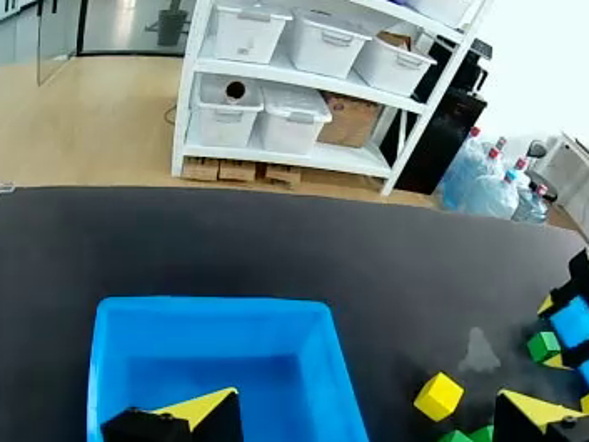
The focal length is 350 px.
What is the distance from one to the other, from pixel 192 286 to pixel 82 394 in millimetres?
147

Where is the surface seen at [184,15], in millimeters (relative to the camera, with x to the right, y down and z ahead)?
(-983, -1694, 2454)

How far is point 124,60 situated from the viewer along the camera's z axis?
2.449 metres

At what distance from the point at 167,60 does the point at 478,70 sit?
7.576 ft

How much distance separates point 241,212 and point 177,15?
282.1 centimetres

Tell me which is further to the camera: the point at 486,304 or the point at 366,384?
the point at 486,304

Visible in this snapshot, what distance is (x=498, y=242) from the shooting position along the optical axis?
1.723 feet

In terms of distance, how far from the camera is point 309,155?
5.496ft

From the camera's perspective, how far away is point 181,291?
31.6 cm

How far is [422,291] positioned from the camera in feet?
1.291

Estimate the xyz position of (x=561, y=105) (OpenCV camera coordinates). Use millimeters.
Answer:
(2026, -1015, 2089)

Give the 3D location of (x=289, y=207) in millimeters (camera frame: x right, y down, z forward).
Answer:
(-7, -17, 443)

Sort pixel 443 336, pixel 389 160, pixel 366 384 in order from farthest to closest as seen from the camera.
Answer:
pixel 389 160
pixel 443 336
pixel 366 384

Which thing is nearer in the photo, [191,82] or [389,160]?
[191,82]

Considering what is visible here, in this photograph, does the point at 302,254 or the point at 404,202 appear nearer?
the point at 302,254

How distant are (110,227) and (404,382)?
0.344 meters

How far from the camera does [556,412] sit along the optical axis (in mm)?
66

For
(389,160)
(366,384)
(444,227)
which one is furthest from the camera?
(389,160)

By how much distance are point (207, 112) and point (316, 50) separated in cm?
51.0

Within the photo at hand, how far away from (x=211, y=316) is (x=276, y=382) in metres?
0.084

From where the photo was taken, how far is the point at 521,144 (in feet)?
7.682

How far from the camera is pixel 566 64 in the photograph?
185.4 centimetres

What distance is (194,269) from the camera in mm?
338
